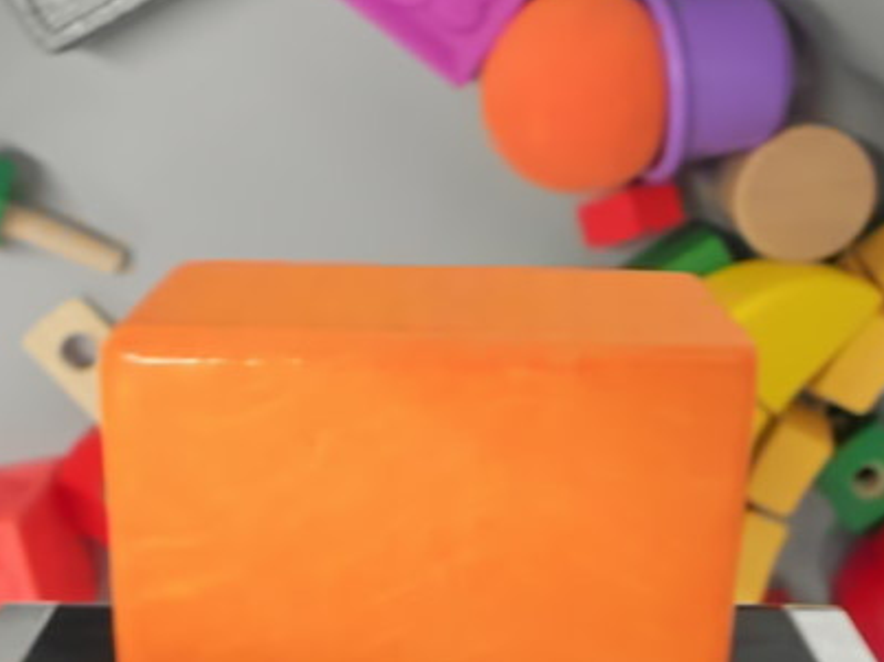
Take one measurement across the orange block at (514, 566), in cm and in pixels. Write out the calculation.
Real size ≈ 4.6 cm
Endpoints: (113, 566), (735, 566)
Apparent size = 735 - 113 = 622 px
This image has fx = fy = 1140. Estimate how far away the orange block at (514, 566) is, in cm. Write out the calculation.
Depth = focal length × real size / apparent size = 1140 × 4.6 / 622 = 8.4 cm
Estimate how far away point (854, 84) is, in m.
0.366
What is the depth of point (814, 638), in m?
0.104
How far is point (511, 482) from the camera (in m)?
0.081
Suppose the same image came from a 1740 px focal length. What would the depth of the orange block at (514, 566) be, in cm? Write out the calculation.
Depth = focal length × real size / apparent size = 1740 × 4.6 / 622 = 12.9 cm
